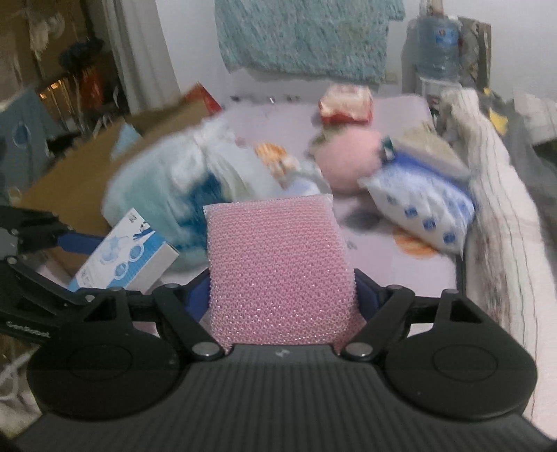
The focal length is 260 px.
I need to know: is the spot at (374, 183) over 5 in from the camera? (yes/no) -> Yes.
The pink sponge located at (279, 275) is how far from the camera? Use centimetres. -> 11.5 cm.
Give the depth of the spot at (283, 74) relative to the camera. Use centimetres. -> 166.9 cm.
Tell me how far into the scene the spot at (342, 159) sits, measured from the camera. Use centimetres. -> 30.0 cm.
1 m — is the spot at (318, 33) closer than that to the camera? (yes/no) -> No.
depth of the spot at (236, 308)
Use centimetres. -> 10.7 cm.
